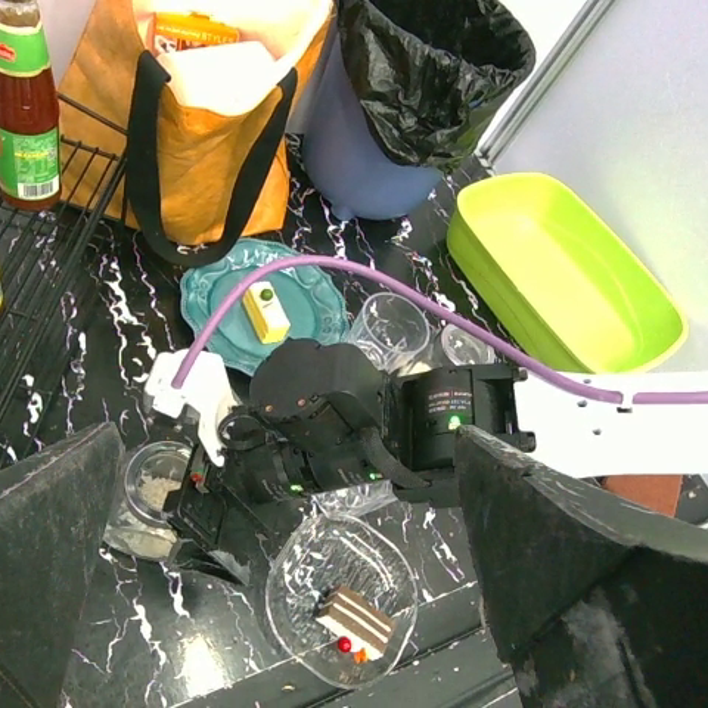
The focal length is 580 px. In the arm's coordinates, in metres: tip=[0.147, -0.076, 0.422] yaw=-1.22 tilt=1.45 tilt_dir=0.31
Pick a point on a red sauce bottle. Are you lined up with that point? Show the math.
Red sauce bottle: at (21, 102)
Spot straight below the gripper: (134, 638)
Error right in the picture ≈ -0.154 m
Error up in the picture ≈ 0.318 m
Picture right, in the arm's axes = (cos(yaw), sin(yaw)) = (cos(-1.22), sin(-1.22)) = (0.344, -0.939)
Picture up, in the arm's axes = (-sin(yaw), cos(yaw)) = (0.939, 0.344)
Move = error right × picture right + error up × picture up = -0.154 × (0.344, -0.939) + 0.318 × (0.939, 0.344) = (0.246, 0.254) m
New position = tip + move = (0.147, -0.076) + (0.246, 0.254) = (0.393, 0.178) m
Length of the move = √(0.246² + 0.254²) = 0.354 m
Lined up (within 0.02 m)? 0.354 ≥ 0.02, so no
